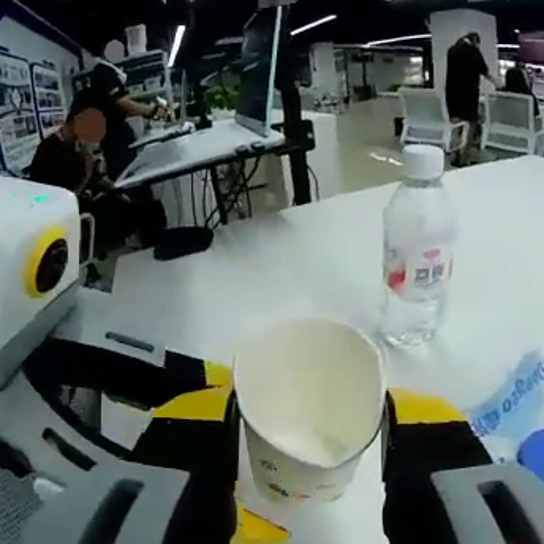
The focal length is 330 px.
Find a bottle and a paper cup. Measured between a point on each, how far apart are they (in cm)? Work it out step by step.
Bottle: at (418, 217), depth ≈ 23.2 cm
Paper cup: at (310, 389), depth ≈ 10.4 cm
Offset across the image ≈ 10.4 cm
Depth offset = 23.2 − 10.4 = 12.8 cm
Total distance = √(offset across the image² + depth offset²) = √(10.4² + 12.8²) = 16.5 cm
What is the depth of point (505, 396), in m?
0.202
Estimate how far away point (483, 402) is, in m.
0.220
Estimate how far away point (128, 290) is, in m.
0.419
